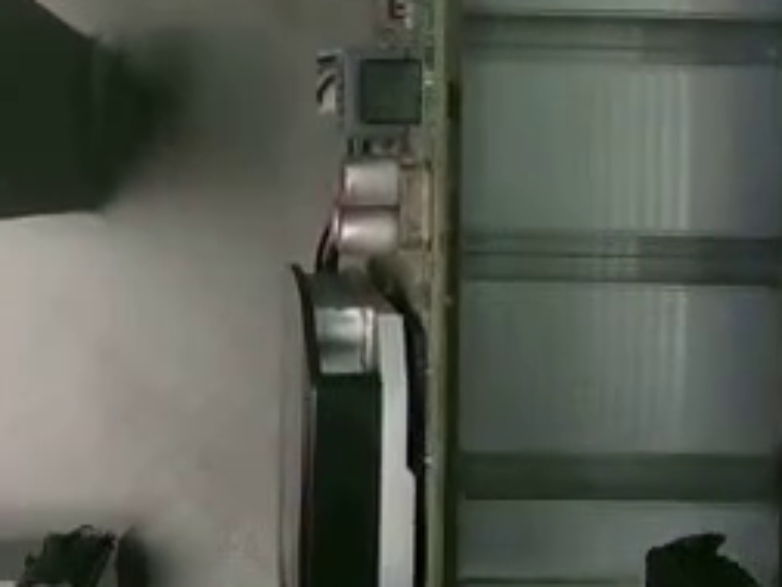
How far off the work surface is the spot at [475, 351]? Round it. about 0cm
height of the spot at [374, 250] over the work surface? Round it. about 7cm
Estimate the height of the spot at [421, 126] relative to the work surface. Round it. about 8cm
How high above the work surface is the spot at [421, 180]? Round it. about 8cm
